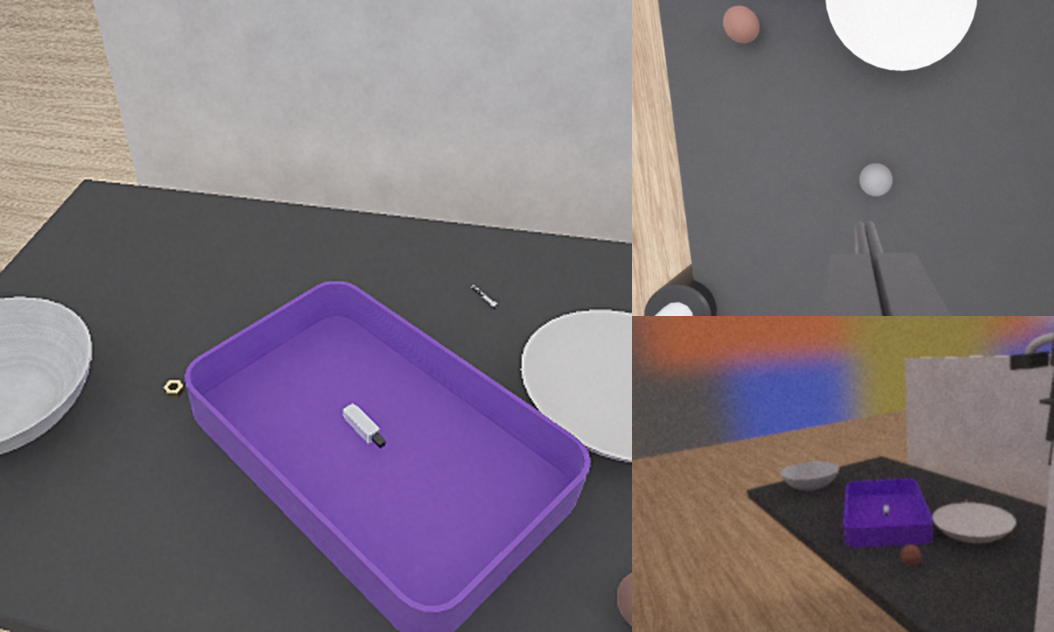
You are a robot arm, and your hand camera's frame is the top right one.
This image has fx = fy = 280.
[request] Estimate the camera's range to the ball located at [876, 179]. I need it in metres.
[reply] 0.341 m
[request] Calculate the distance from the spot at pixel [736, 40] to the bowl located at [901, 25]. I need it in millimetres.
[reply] 214 mm
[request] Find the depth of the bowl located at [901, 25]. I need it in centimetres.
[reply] 36.9 cm
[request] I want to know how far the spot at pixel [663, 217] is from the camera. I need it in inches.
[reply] 42.2 in
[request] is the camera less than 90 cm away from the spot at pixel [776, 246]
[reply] yes
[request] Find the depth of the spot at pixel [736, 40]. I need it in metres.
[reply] 0.349 m
